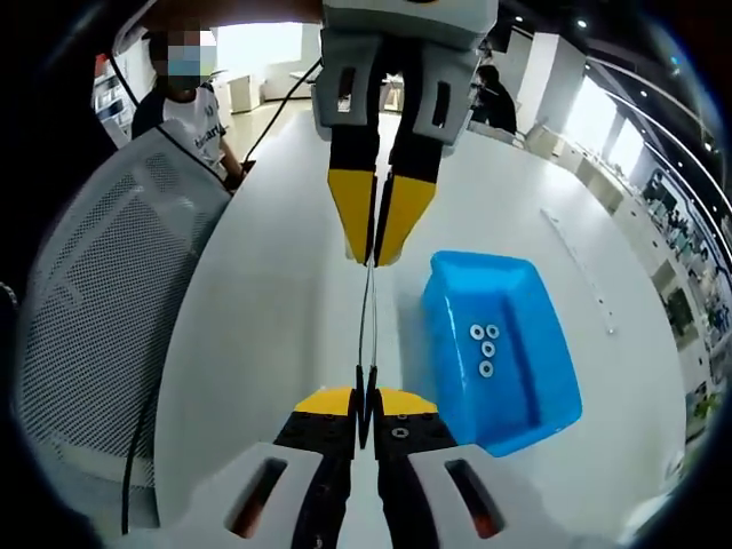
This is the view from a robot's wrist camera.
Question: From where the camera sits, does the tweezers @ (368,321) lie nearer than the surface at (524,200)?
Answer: Yes.

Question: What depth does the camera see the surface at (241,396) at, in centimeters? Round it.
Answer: Around 16 centimeters.

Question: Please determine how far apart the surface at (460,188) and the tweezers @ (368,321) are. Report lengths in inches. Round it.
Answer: Around 12 inches.

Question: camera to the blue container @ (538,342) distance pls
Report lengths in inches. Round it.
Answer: Around 7 inches.

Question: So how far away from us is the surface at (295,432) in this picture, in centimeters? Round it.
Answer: Around 7 centimeters.

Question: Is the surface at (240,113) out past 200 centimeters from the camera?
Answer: Yes.

